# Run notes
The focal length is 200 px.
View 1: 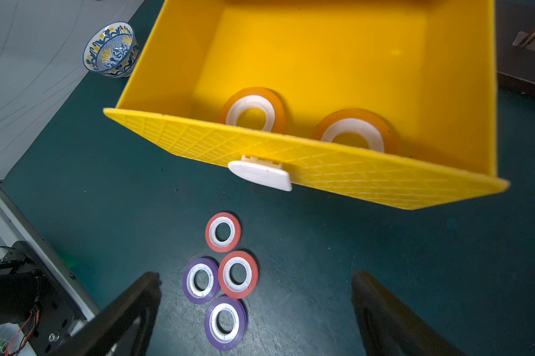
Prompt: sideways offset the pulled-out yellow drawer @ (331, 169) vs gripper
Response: 5.1 centimetres right

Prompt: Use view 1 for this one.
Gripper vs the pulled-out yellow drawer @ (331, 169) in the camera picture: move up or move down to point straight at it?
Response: Up

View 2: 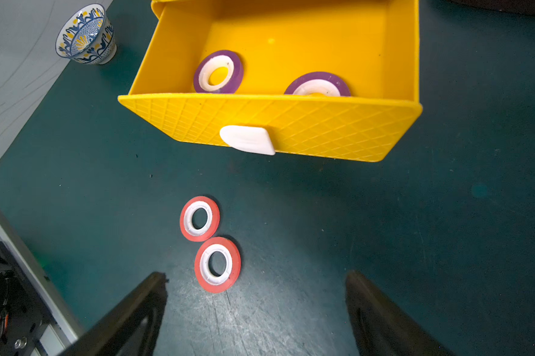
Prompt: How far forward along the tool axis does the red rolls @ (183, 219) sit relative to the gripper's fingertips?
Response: 14.1 centimetres

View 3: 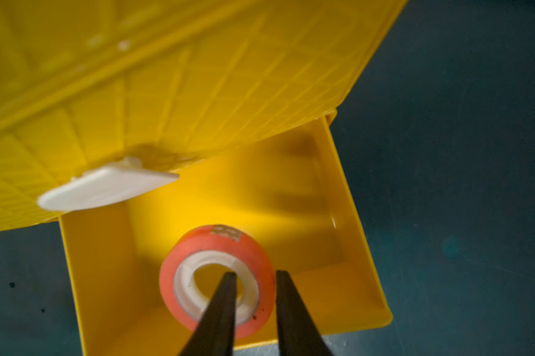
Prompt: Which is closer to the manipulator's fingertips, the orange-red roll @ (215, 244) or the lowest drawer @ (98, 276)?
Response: The orange-red roll

